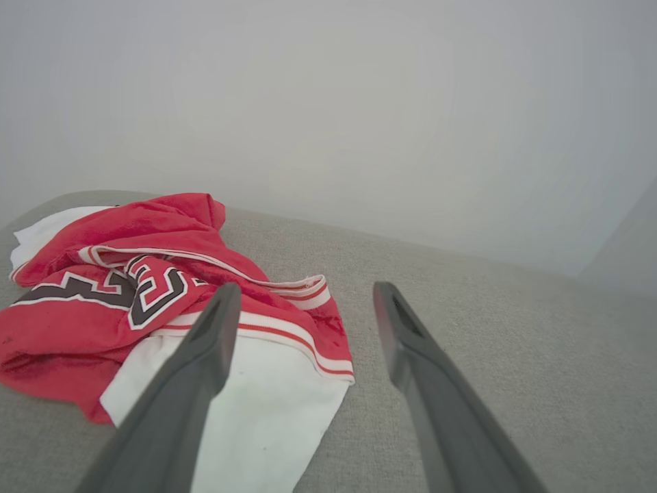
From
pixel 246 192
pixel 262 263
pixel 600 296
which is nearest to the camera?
pixel 262 263

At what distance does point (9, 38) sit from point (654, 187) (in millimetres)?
1170

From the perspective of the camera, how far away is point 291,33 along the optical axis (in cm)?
46.7

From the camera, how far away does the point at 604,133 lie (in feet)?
1.966

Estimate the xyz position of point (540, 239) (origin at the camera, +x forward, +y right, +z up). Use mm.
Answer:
(709, 434, 14)

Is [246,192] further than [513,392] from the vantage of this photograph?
Yes

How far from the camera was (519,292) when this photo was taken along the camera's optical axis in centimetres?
40.2

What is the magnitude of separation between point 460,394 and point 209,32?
55.4 cm

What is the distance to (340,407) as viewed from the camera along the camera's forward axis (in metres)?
0.223

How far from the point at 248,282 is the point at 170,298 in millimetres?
57

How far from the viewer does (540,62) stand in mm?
520

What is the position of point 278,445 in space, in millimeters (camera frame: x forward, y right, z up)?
(194, -29, -115)

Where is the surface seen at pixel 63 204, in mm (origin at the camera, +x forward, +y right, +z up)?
(372, -310, 49)

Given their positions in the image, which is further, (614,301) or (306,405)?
(614,301)

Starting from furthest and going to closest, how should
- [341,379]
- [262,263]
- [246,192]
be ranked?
[246,192], [262,263], [341,379]

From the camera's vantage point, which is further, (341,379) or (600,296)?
(600,296)

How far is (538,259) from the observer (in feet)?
2.418

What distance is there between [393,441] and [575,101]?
623mm

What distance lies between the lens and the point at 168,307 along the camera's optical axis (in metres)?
0.204

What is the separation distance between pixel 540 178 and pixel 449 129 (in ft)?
0.698

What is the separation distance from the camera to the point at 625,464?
24.0 cm

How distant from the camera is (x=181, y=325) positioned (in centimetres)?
21.0

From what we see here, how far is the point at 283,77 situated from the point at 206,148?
0.178 meters
